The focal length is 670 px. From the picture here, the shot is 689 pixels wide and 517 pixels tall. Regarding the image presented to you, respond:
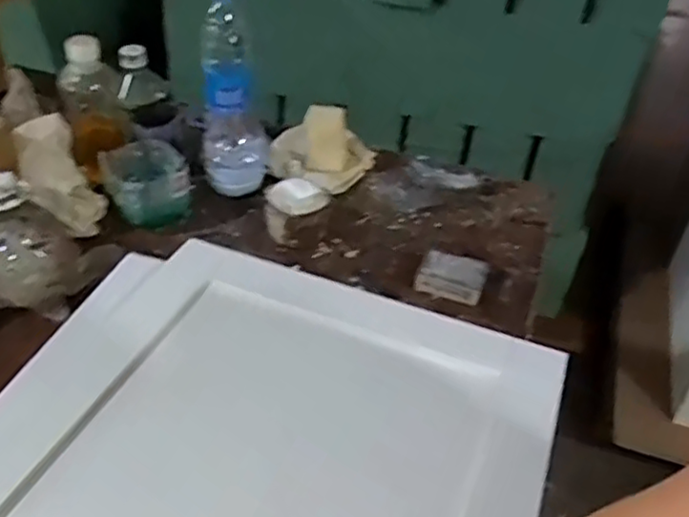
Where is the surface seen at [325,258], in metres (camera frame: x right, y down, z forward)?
(-0.021, -0.001, 0.758)

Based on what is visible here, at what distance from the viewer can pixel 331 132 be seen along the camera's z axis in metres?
0.857

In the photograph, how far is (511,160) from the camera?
4.858 feet

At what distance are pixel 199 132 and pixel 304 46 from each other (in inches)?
25.45

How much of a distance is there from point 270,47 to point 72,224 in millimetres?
809

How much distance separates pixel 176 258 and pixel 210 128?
9.09 inches

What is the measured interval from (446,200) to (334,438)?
37.6cm

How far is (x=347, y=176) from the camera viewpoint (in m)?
0.863

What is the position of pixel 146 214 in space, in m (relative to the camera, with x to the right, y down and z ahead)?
(-0.212, -0.047, 0.720)

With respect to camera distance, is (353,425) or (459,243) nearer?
(353,425)

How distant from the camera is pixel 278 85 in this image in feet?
4.754

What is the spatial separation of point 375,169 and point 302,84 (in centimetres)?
57.0

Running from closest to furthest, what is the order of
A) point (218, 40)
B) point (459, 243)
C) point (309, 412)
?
1. point (309, 412)
2. point (459, 243)
3. point (218, 40)

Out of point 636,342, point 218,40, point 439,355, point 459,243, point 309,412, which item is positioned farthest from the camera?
point 636,342

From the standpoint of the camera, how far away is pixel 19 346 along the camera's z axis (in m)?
0.612

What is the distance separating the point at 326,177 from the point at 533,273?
0.279 meters

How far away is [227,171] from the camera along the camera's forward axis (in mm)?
792

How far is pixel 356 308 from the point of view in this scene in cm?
57.0

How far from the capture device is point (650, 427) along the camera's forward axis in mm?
1398

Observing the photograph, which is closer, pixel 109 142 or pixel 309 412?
pixel 309 412

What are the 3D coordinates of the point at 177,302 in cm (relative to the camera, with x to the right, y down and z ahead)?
(-14.7, 3.9, 59.6)

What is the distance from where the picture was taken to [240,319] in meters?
0.582

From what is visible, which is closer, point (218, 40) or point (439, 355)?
point (439, 355)
